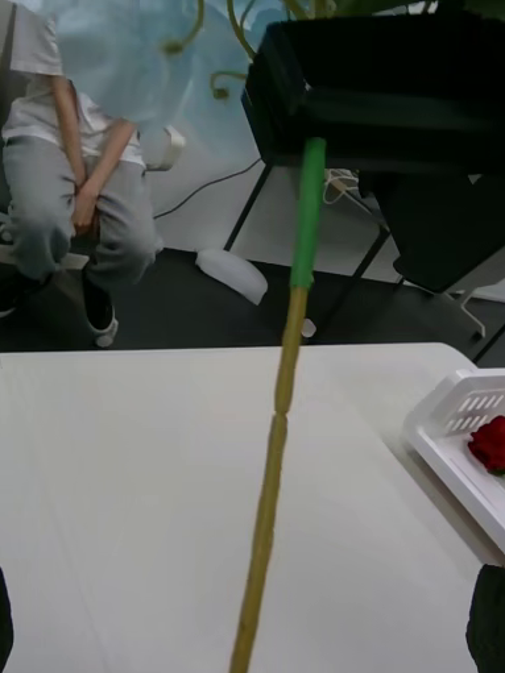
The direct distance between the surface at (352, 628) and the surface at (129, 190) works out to 120.3 centimeters.
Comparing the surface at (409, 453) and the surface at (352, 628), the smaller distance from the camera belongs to the surface at (352, 628).
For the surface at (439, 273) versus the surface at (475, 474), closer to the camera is the surface at (439, 273).
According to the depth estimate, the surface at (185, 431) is 51.3 centimeters from the camera.
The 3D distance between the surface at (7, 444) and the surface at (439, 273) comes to 37.2 centimeters.
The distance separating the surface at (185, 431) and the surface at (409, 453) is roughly 31.6 centimeters.
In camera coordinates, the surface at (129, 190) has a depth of 136.4 centimeters.
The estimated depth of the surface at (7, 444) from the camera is 40.8 centimeters.
